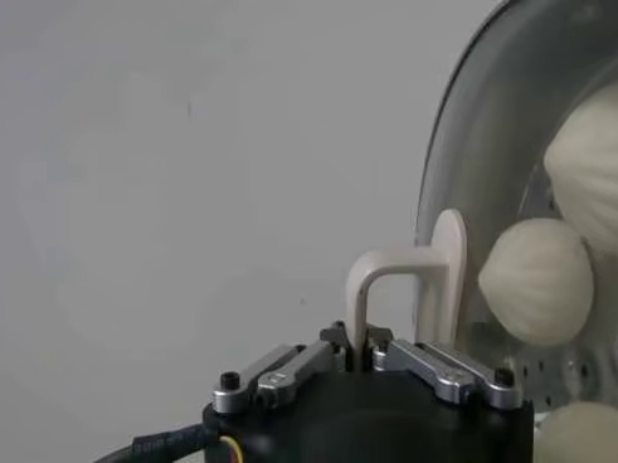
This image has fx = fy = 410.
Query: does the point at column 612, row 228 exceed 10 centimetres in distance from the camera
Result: Yep.
